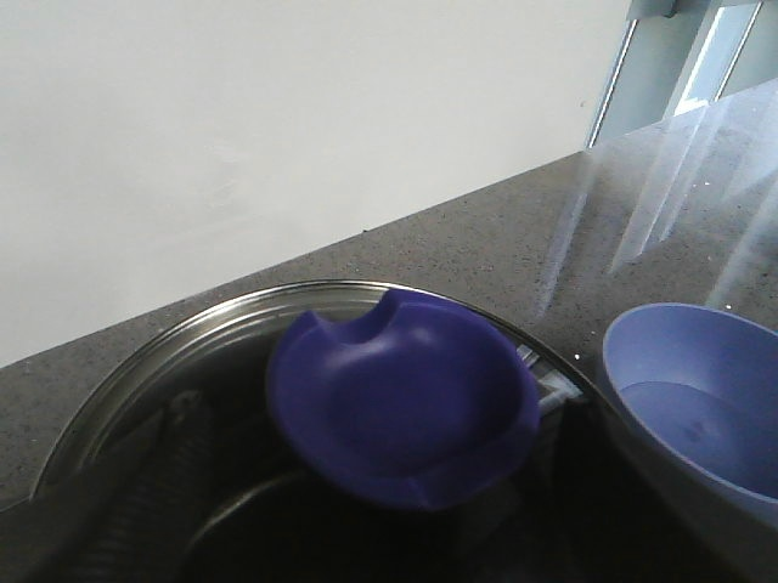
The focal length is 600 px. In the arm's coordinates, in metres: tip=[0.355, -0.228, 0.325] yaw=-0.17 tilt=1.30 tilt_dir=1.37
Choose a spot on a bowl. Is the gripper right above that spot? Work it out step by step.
Bowl: at (687, 371)
Spot straight below the gripper: (381, 468)
Offset right in the image ≈ 0.218 m
Offset up in the image ≈ 0.203 m
Image right, in the arm's axes = (cos(yaw), sin(yaw)) = (cos(-0.17), sin(-0.17)) = (0.986, -0.169)
Image up, in the arm's axes = (-sin(yaw), cos(yaw)) = (0.169, 0.986)
Move = offset right × image right + offset up × image up = 0.218 × (0.986, -0.169) + 0.203 × (0.169, 0.986) = (0.249, 0.163) m
Target = tip + move = (0.355, -0.228) + (0.249, 0.163) = (0.604, -0.065) m
Length of the move = √(0.249² + 0.163²) = 0.298 m
Lined up (within 0.02 m)? 0.298 ≥ 0.02, so no
